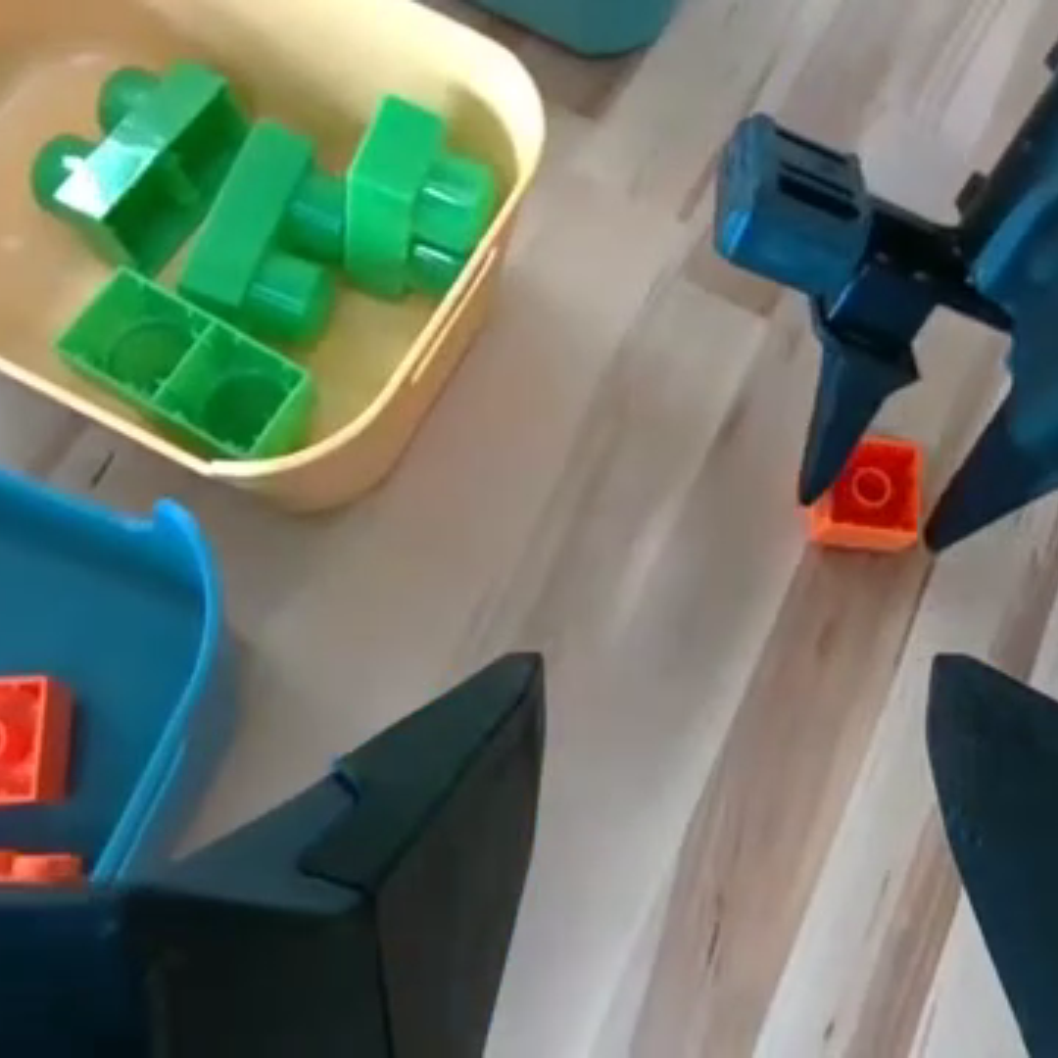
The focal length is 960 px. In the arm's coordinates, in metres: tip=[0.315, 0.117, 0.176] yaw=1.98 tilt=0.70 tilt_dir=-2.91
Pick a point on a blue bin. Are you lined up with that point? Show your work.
Blue bin: at (163, 630)
Going straight down, the gripper lands at: (608, 807)
Gap right in the image ~ -0.134 m
Gap up in the image ~ 0.047 m
Image right, in the arm's axes = (cos(yaw), sin(yaw)) = (cos(1.98), sin(1.98)) = (-0.398, 0.917)
Image up, in the arm's axes = (-sin(yaw), cos(yaw)) = (-0.917, -0.398)
Move = gap right * image right + gap up * image up = -0.134 * (-0.398, 0.917) + 0.047 * (-0.917, -0.398) = (0.010, -0.142) m
Goal = tip + move = (0.315, 0.117) + (0.010, -0.142) = (0.325, -0.025) m
Length of the move = sqrt(0.010**2 + (-0.142)**2) = 0.142 m
Lined up (within 0.02 m)? 0.142 >= 0.02, so no
